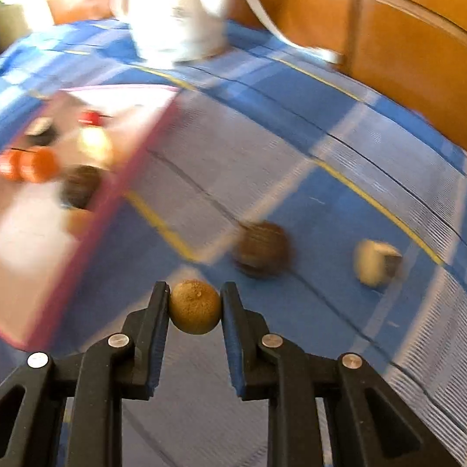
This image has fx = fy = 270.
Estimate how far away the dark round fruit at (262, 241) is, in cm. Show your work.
Actual span ≈ 4.0 cm
Edges: (262, 221), (262, 277)
Span in the image = 277 − 221 = 56 px
Depth = focal length × actual span / span in the image = 270 × 4.0 / 56 = 19.3 cm
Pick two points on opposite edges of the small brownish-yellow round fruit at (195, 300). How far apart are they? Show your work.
Actual span ≈ 2.4 cm
Edges: (195, 279), (195, 334)
Span in the image = 334 − 279 = 55 px
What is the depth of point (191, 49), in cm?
35.2
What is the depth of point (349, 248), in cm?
19.4
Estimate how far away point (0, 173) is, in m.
0.269
